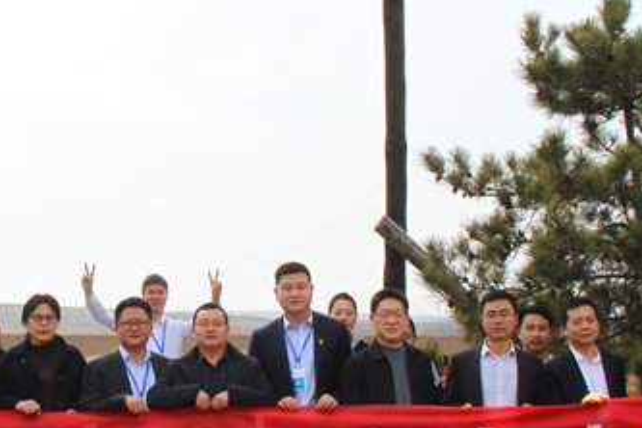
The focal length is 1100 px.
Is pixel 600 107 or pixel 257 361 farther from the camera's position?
pixel 600 107

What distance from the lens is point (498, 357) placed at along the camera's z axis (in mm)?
5725

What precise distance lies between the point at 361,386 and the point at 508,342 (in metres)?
0.77

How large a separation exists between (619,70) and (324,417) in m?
3.20

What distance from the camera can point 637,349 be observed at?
6.58 m

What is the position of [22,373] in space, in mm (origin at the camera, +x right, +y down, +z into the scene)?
(-1501, 801, 5353)

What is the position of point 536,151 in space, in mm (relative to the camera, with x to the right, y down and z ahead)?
(1301, -376, 6994)

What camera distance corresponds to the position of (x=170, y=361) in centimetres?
550

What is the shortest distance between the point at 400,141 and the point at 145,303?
322 centimetres

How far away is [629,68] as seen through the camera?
7.24m

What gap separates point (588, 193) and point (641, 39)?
110 centimetres

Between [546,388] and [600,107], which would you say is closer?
[546,388]

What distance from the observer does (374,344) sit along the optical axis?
5.67m

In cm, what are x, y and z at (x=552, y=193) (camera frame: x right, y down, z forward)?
(132, -11, 660)

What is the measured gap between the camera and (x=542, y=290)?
6.74 meters

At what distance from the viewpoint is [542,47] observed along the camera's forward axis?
741 centimetres

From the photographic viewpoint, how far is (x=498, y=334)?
565cm

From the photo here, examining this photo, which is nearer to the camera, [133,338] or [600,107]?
[133,338]

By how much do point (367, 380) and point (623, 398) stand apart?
1.32 m

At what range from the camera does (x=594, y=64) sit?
7.29m

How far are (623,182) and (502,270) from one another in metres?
0.92
